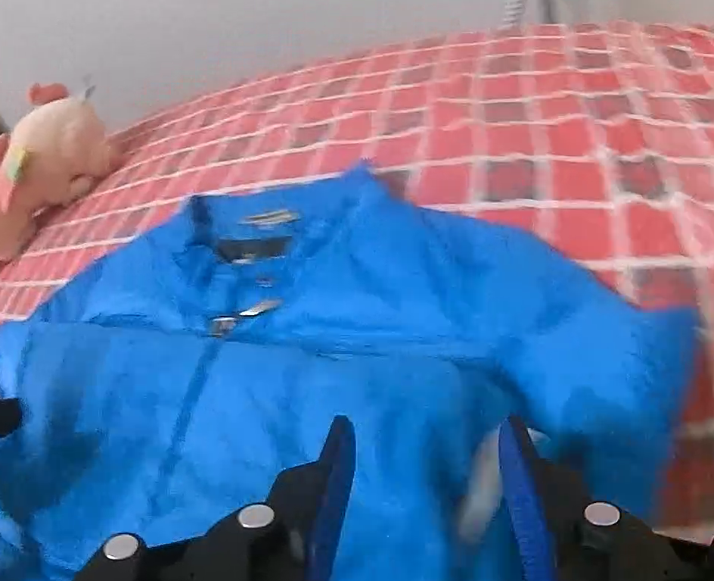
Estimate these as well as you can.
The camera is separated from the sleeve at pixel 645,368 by 0.151 m.
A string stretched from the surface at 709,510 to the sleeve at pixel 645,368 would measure 0.077 m.
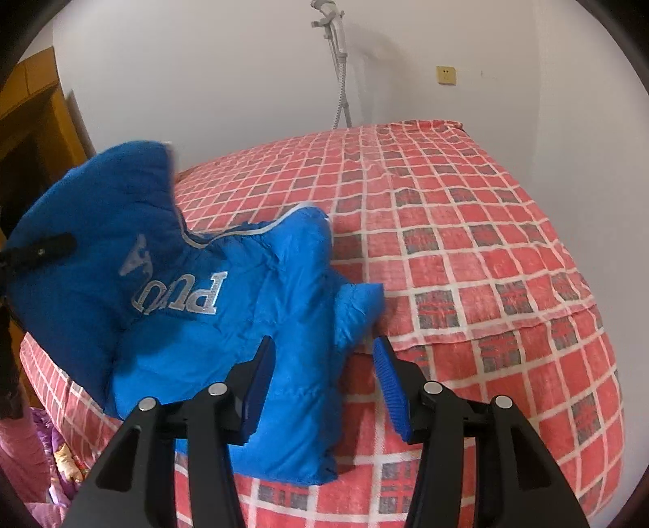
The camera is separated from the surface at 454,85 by 0.758 m.
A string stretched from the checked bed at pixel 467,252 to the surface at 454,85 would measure 1.053 m.
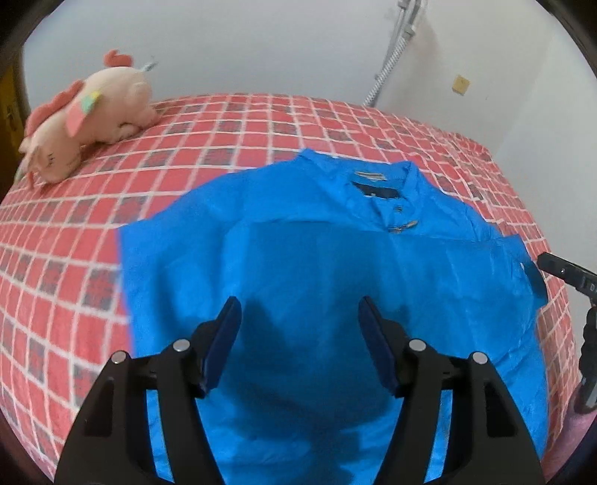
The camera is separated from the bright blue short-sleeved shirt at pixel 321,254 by 0.176 m.
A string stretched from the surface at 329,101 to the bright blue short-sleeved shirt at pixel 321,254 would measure 0.473 m.
